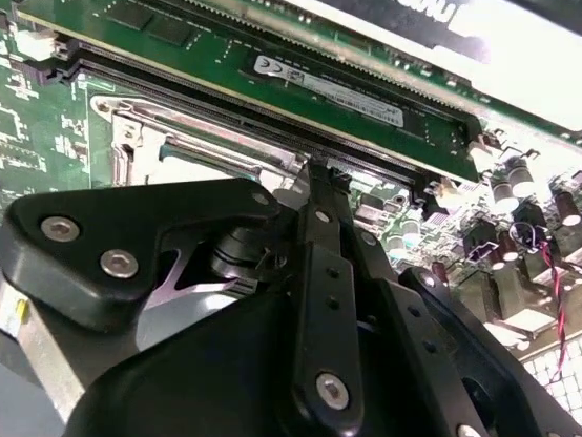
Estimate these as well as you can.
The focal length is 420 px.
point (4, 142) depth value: 18.5 centimeters.
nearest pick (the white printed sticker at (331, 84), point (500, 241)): The white printed sticker at (331, 84).
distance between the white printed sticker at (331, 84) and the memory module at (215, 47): 3.6 centimeters.
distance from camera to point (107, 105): 16.3 centimeters.
